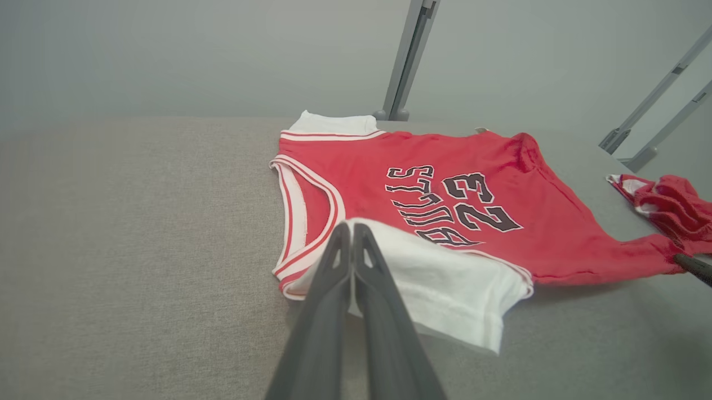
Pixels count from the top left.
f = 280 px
When the spot at (x=579, y=374) and the spot at (x=529, y=61) are compared by camera distance, the farther is the spot at (x=529, y=61).
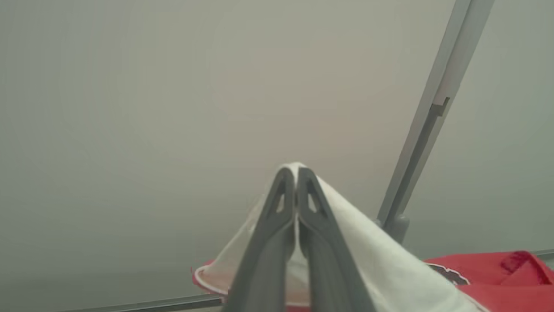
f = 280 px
When the spot at (x=139, y=130) and the spot at (x=507, y=186) are compared by camera distance, the farther is the spot at (x=507, y=186).
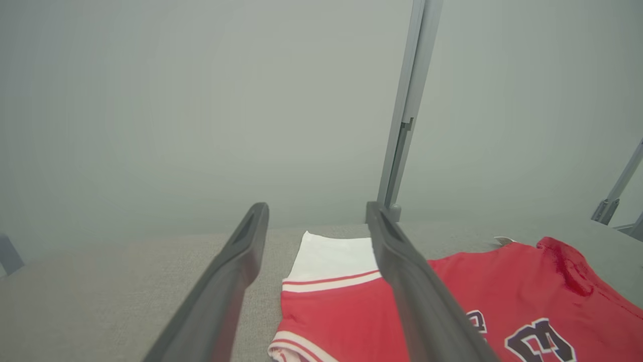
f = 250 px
When the spot at (x=403, y=180) and the spot at (x=364, y=256) are compared by camera distance, the farther is the spot at (x=403, y=180).
